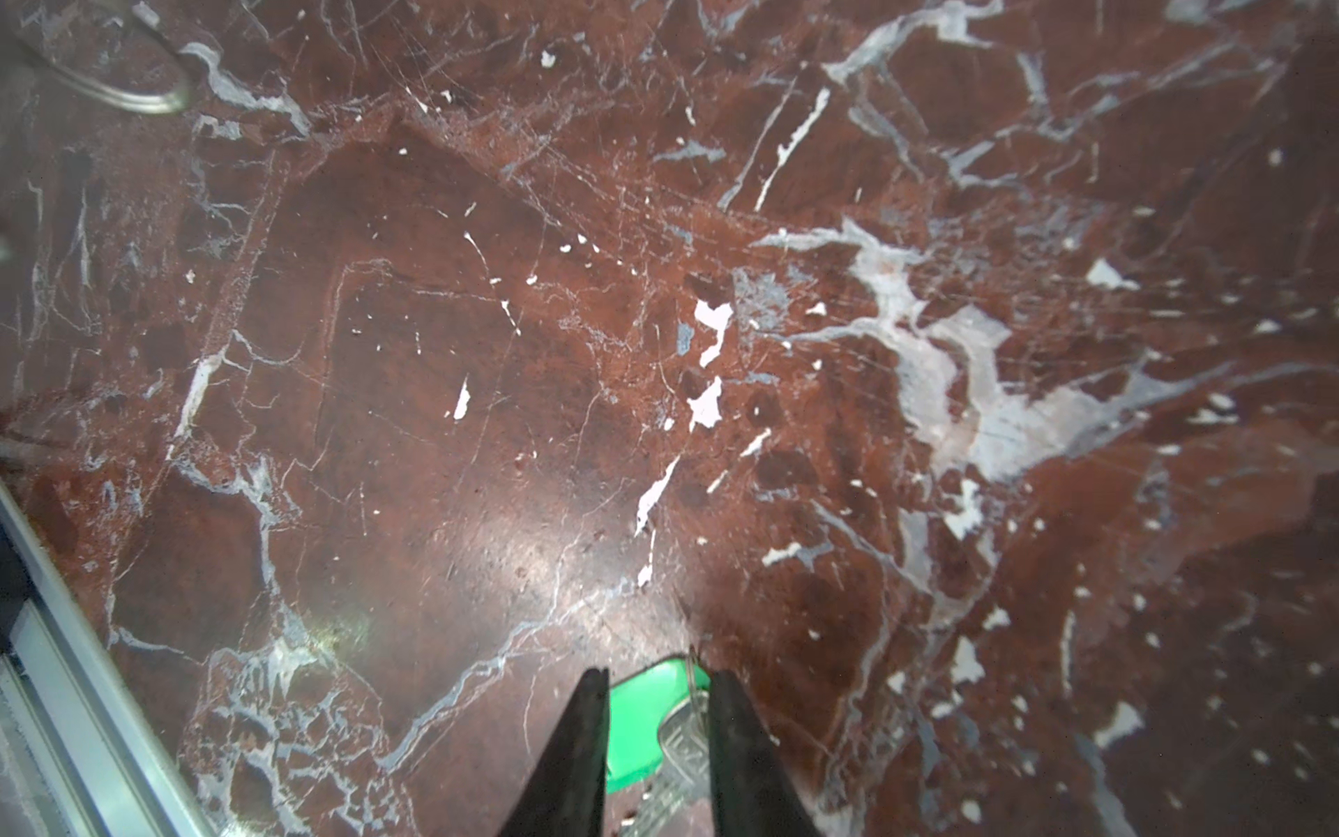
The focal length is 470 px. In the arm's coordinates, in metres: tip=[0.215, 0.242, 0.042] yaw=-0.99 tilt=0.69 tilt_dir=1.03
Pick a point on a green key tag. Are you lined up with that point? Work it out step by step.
Green key tag: at (644, 699)
Where the gripper would land if it went straight down: (690, 641)
Gap right in the image ~ -0.012 m
Gap up in the image ~ -0.015 m
Image right, in the arm's axes = (cos(yaw), sin(yaw)) = (cos(-0.99), sin(-0.99)) = (0.549, -0.836)
Image up, in the arm's axes = (-sin(yaw), cos(yaw)) = (0.836, 0.549)
Move = gap right * image right + gap up * image up = -0.012 * (0.549, -0.836) + (-0.015) * (0.836, 0.549) = (-0.019, 0.002) m
New position = tip + move = (0.215, 0.242) + (-0.019, 0.002) = (0.196, 0.244) m
Distance to move = sqrt((-0.019)**2 + 0.002**2) = 0.019 m
Lined up (within 0.02 m)? 0.019 < 0.02, so yes
